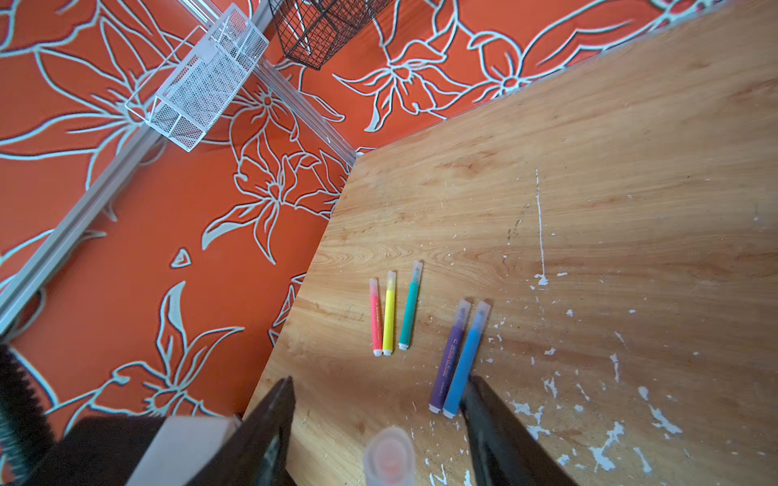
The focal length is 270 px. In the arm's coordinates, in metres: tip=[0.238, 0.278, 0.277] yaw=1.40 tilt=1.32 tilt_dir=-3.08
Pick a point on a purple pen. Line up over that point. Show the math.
Purple pen: at (458, 331)
Spot straight below the gripper: (578, 460)
Offset right in the image ≈ -0.080 m
Offset up in the image ≈ 0.130 m
Image right, in the arm's axes = (cos(yaw), sin(yaw)) = (cos(1.40), sin(1.40)) = (0.170, 0.985)
Image up, in the arm's axes = (-sin(yaw), cos(yaw)) = (-0.985, 0.170)
Move = offset right * image right + offset up * image up = -0.080 * (0.170, 0.985) + 0.130 * (-0.985, 0.170) = (-0.142, -0.057) m
Goal = tip + move = (0.238, 0.278) + (-0.142, -0.057) = (0.096, 0.221) m
Distance to move = sqrt((-0.142)^2 + (-0.057)^2) = 0.153 m
Lined up before moving (within 0.02 m)? 0.153 >= 0.02, so no
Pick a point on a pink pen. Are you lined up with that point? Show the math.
Pink pen: at (374, 280)
Spot straight below the gripper: (578, 460)
Offset right in the image ≈ -0.225 m
Offset up in the image ≈ 0.271 m
Image right, in the arm's axes = (cos(yaw), sin(yaw)) = (cos(1.40), sin(1.40)) = (0.170, 0.985)
Image up, in the arm's axes = (-sin(yaw), cos(yaw)) = (-0.985, 0.170)
Move = offset right * image right + offset up * image up = -0.225 * (0.170, 0.985) + 0.271 * (-0.985, 0.170) = (-0.305, -0.176) m
Goal = tip + move = (0.238, 0.278) + (-0.305, -0.176) = (-0.067, 0.102) m
Distance to move = sqrt((-0.305)^2 + (-0.176)^2) = 0.352 m
Lined up (within 0.02 m)? 0.352 >= 0.02, so no
